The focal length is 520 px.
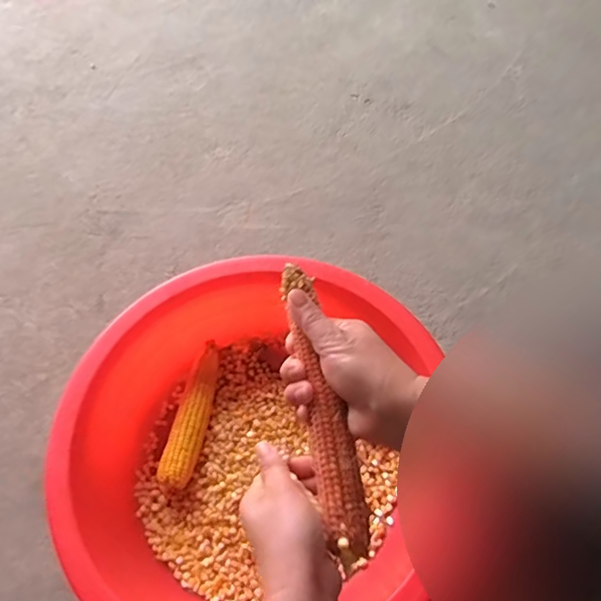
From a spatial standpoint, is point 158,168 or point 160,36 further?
point 160,36

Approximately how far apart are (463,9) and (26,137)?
1.07m

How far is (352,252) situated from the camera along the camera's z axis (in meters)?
0.95

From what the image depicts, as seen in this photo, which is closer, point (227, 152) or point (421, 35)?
point (227, 152)

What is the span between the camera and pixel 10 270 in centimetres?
95.8

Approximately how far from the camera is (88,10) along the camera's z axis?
52.71 inches

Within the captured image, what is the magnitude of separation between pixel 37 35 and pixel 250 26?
0.54 m

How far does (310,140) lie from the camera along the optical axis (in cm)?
110.1

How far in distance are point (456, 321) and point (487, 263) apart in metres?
0.14

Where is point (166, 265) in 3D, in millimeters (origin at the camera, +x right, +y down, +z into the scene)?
(-249, -65, 955)

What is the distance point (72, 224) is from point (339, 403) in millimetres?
822

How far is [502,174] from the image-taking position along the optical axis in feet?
3.34

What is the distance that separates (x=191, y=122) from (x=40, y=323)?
0.53m

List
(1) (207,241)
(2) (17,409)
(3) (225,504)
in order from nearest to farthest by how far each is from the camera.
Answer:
(3) (225,504) → (2) (17,409) → (1) (207,241)

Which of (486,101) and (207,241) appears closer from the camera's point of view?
(207,241)

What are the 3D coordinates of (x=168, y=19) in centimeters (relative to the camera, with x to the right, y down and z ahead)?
(-33.6, -71.4, 131.1)

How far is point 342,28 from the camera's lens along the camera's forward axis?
125.7 centimetres

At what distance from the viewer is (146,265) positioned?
3.140 feet

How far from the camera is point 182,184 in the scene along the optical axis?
3.443 ft

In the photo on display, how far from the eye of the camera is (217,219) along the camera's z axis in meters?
1.01

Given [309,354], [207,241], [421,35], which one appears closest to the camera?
[309,354]

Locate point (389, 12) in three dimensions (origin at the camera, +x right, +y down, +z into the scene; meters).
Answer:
(0.217, -0.704, 1.261)

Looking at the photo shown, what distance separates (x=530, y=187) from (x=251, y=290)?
23.36 inches
